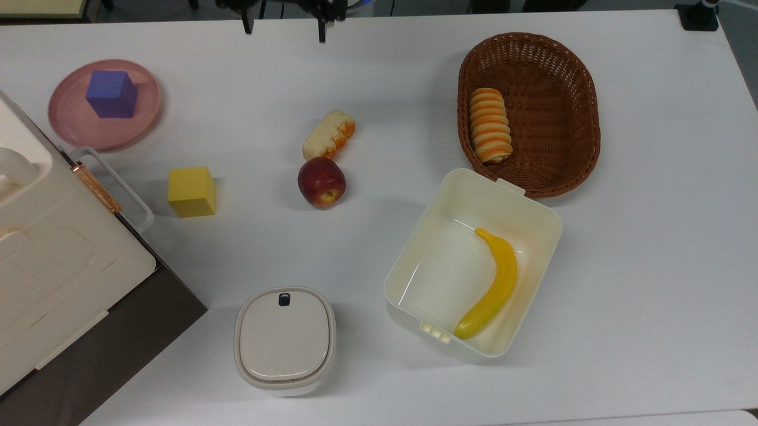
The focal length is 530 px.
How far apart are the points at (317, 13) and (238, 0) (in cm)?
9.1
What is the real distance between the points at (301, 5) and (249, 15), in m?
0.086
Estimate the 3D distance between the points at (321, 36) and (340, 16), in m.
0.045
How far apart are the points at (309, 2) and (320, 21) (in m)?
0.033
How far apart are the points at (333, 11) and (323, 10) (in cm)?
1.9
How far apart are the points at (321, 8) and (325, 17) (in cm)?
1.5
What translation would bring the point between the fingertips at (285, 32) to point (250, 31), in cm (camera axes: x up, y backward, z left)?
-0.1, 0.8, 4.2
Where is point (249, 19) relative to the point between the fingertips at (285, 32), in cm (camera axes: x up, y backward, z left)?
1.0, 1.8, 4.1
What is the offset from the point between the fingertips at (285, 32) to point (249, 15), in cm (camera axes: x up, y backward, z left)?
1.3, 2.0, 4.1
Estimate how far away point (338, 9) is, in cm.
60.5
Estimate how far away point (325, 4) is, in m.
0.623
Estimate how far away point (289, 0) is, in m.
0.601
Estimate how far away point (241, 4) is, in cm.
61.0
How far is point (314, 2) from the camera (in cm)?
60.4
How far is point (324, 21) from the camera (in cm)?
62.4
